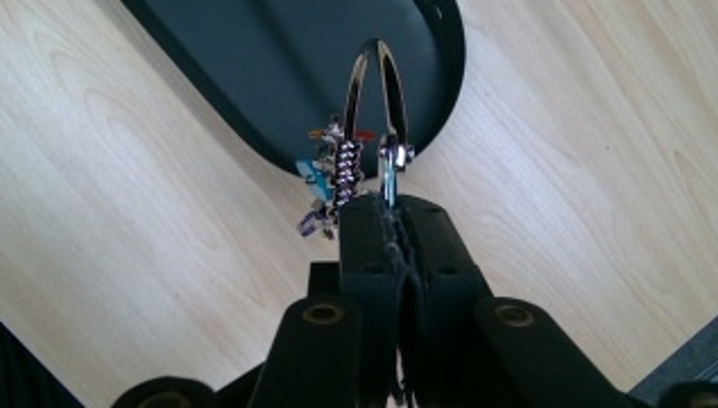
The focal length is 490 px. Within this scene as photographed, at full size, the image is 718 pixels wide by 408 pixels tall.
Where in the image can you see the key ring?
(374,94)

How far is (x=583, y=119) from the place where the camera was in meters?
0.349

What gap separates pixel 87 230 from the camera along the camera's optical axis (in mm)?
311

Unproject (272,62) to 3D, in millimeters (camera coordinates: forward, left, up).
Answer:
(316, 55, 90)

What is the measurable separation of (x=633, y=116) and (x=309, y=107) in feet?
0.751

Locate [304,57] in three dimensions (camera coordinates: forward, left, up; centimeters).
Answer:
(31.8, 3.5, 9.4)

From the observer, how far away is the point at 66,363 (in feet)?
1.034

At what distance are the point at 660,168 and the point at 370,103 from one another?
21.7 centimetres

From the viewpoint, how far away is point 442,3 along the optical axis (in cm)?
32.3

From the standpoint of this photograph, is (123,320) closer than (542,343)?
No

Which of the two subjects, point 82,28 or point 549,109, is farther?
point 549,109

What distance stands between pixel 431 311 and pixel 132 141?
28.5cm

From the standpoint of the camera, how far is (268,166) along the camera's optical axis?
322mm

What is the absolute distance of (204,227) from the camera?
32.0cm

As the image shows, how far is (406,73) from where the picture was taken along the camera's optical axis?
32.6 centimetres

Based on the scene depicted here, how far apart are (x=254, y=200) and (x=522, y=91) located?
0.642 ft

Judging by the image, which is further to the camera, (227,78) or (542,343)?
(227,78)

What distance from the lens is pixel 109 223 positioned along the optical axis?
1.025ft
